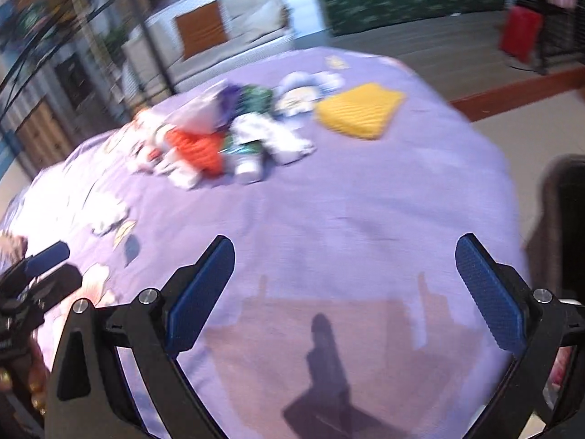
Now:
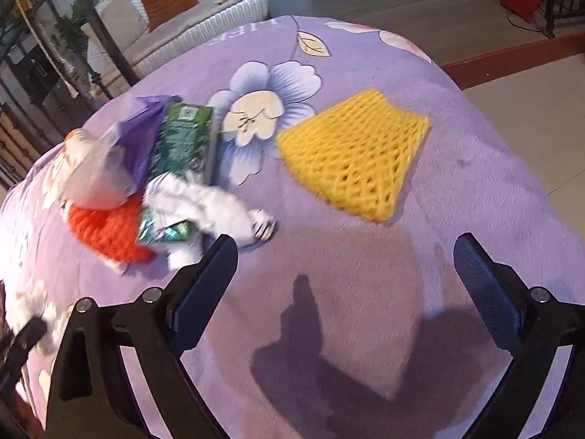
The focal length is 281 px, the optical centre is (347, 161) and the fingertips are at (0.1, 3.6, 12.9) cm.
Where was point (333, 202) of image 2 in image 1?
[349, 132]
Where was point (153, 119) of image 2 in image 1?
[234, 92]
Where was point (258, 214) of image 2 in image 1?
[304, 141]
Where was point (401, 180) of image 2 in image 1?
[387, 117]
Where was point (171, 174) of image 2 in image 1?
[253, 114]
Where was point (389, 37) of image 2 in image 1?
[387, 58]
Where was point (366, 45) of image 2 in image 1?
[373, 63]
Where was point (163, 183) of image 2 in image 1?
[247, 117]
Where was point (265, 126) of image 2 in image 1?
[307, 104]
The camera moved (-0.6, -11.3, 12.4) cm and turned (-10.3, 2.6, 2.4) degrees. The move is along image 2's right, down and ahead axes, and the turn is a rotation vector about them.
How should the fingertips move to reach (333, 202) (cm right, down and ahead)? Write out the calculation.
Same point in image 1: (349, 132)
Lens distortion: small
Without the rotation = (349, 132) rotated by (10.3, -2.6, -2.4) degrees = (334, 80)
Shift in y = 80 − 202 = -122 px
Pixels from centre = 80 − 161 = -81 px
Depth = (focal length × move down − pixels from centre × move ahead) / shift = (281 × (-11.3) − (-81) × 12.4) / (-122) = (-3175.3 − (-1004.4)) / (-122) = -2170.9 / (-122) = 17.8 cm
Right of the camera = (x − centre x) × depth / focal length = (333 − 347) × 17.8 / 281 = -0.9 cm
Down from the camera = (y − centre y) × depth / focal length = (202 − 161) × 17.8 / 281 = 2.6 cm
From the fingertips = (right, down, depth) − fingertips = (-0.9, 2.6, 17.8) − (0.1, 3.6, 12.9) = (-1.0, -1.0, 4.9) cm
Would the fingertips close on that exact spot? no
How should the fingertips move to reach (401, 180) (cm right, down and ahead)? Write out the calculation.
Same point in image 1: (387, 117)
Lens distortion: small
Without the rotation = (387, 117) rotated by (10.3, -2.6, -2.4) degrees = (373, 62)
Shift in y = 62 − 180 = -118 px
Pixels from centre = 62 − 161 = -99 px
Depth = (focal length × move down − pixels from centre × move ahead) / shift = (281 × (-11.3) − (-99) × 12.4) / (-118) = (-3175.3 − (-1227.6)) / (-118) = -1947.7 / (-118) = 16.5 cm
Right of the camera = (x − centre x) × depth / focal length = (401 − 347) × 16.5 / 281 = 3.2 cm
Down from the camera = (y − centre y) × depth / focal length = (180 − 161) × 16.5 / 281 = 1.1 cm
From the fingertips = (right, down, depth) − fingertips = (3.2, 1.1, 16.5) − (0.1, 3.6, 12.9) = (3.1, -2.5, 3.6) cm
Would the fingertips close on that exact spot? no
